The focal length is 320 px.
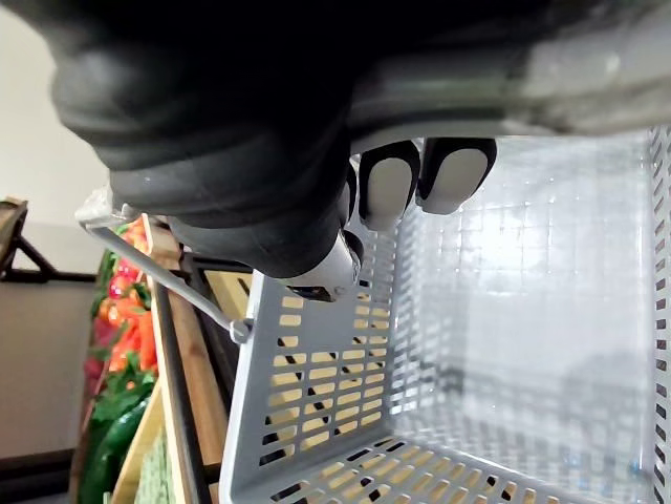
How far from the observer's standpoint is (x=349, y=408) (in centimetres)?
30.9

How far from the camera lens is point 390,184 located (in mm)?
96

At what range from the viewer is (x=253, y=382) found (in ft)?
0.78

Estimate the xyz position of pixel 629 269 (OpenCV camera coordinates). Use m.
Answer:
(0.227, 0.004, 0.235)

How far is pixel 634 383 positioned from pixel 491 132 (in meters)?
0.27

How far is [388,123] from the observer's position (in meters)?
0.07

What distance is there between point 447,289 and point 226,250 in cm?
28.9

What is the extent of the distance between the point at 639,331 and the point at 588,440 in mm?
90

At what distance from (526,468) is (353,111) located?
31.4 centimetres

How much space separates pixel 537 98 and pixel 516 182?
0.28 meters

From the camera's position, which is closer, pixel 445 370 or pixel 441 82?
pixel 441 82

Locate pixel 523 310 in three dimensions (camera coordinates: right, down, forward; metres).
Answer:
(0.172, 0.041, 0.276)

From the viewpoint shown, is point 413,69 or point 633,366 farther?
point 633,366

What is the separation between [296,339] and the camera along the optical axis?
271 mm

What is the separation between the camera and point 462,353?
303 millimetres

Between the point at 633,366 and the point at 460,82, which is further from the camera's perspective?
the point at 633,366

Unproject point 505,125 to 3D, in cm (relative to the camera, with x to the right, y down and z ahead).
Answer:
(3.9, -3.0, 6.8)

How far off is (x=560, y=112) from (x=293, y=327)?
0.23 metres

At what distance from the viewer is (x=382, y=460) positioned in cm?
27.3

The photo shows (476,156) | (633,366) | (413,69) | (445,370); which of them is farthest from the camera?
(445,370)

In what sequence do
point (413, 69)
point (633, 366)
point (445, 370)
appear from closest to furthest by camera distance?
point (413, 69) → point (633, 366) → point (445, 370)

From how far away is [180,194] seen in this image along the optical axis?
59 mm

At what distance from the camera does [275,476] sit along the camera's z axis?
244mm
